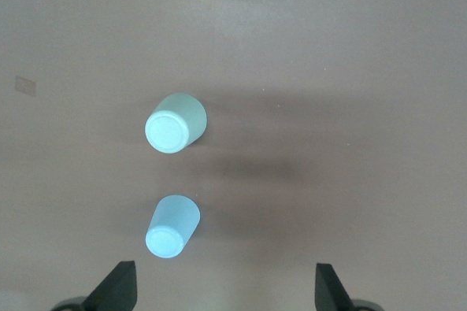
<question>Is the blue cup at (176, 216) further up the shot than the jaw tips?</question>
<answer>Yes.</answer>
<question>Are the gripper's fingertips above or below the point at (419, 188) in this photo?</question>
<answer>Below.</answer>
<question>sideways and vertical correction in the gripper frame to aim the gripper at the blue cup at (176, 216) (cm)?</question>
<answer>Left 9.6 cm, then down 6.2 cm.</answer>
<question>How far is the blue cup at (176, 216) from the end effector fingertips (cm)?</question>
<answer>~31.5 cm.</answer>
